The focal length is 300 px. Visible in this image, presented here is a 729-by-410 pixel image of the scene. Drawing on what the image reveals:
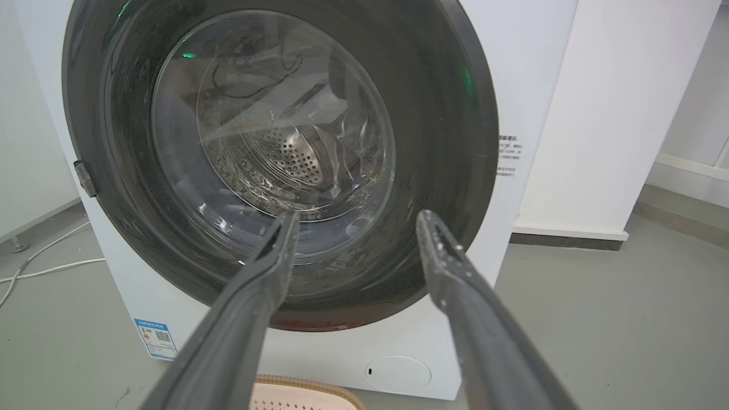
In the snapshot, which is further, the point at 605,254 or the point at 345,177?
the point at 605,254

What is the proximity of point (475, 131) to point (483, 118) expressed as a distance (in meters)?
0.013

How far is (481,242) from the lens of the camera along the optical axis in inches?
15.38

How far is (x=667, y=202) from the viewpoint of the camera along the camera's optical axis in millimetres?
1090

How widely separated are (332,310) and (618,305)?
805 millimetres

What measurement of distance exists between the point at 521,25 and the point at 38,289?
125.7cm

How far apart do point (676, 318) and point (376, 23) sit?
39.77 inches

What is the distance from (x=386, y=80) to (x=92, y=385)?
2.602 ft

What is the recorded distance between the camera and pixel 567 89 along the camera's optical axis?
75.2 cm

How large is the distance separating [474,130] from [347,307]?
265mm

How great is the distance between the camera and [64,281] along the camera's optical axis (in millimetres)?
820

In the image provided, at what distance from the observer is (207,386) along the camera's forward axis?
0.198 feet

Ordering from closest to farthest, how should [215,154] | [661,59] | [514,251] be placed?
[215,154], [661,59], [514,251]

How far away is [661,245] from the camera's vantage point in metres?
1.025

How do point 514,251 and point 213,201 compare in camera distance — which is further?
point 514,251

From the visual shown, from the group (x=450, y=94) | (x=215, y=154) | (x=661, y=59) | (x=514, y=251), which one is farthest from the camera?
(x=514, y=251)

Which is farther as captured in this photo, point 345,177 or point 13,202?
point 13,202

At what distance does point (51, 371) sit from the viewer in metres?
0.576

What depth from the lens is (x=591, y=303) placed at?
0.789 metres

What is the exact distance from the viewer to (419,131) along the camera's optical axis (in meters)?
0.305

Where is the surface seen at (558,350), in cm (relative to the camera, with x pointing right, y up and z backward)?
(42.7, -32.2, -67.2)

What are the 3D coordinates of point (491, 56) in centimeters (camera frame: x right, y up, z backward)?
(12.2, 14.4, -29.5)

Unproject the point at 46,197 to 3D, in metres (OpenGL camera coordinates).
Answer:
(-1.112, 0.027, -0.968)
